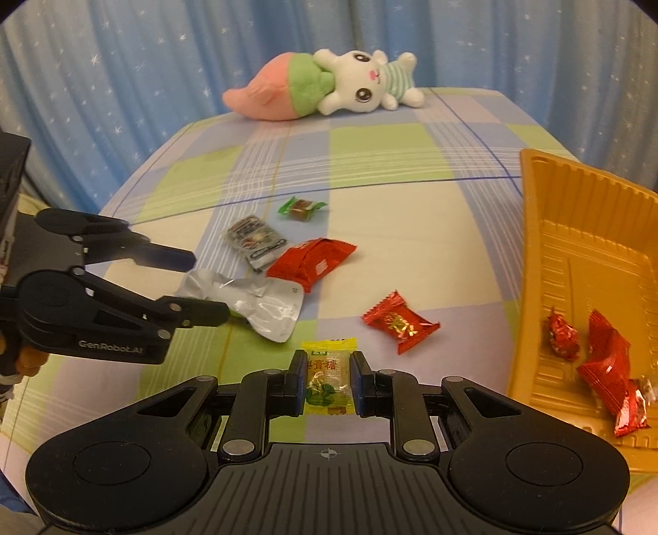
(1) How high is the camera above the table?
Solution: 0.196 meters
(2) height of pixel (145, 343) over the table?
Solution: 0.094 meters
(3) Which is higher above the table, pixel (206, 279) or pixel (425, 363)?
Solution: Pixel (206, 279)
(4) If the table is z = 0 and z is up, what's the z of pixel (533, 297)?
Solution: 0.066 meters
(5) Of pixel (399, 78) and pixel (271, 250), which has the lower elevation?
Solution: Pixel (271, 250)
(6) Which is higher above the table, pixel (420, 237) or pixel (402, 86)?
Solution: Pixel (402, 86)
